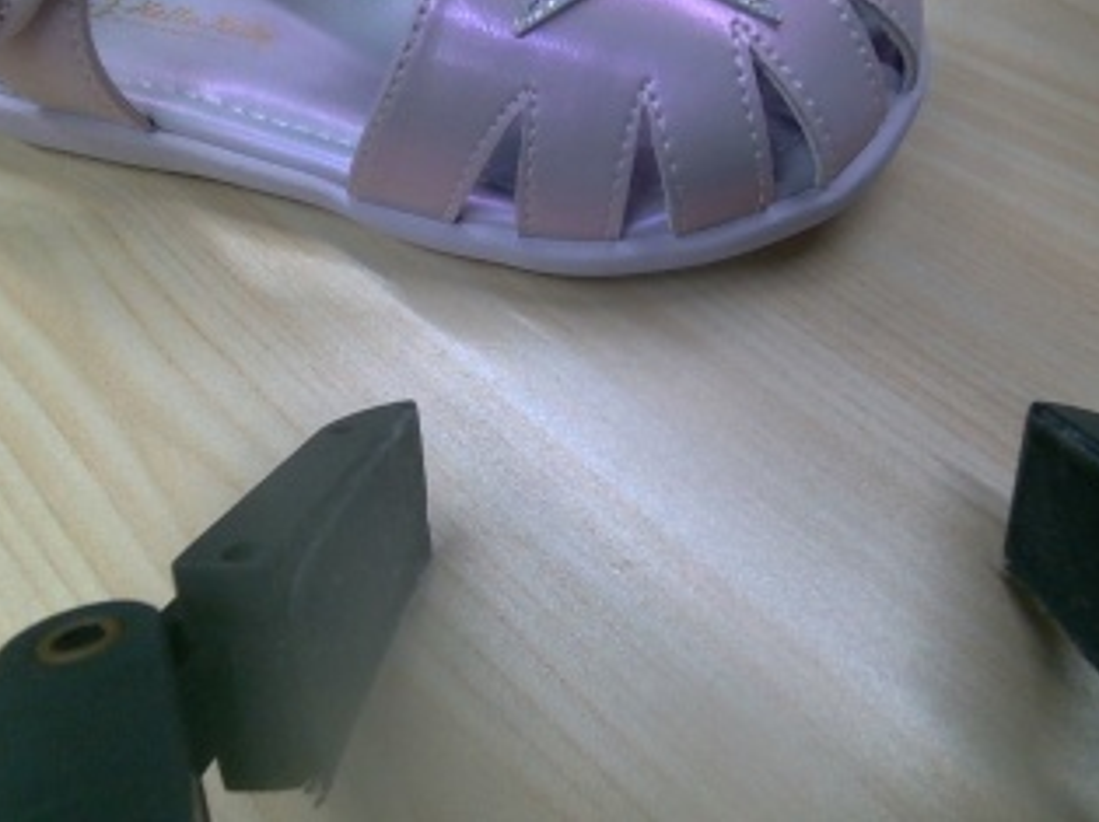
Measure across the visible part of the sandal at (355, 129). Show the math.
Actual size ~ 15.1 cm
Endpoints: (5, 129), (904, 129)
Apparent size = 904 - 5 = 899 px
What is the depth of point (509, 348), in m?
0.12
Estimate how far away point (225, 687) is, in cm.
6.0
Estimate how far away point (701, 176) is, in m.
0.11
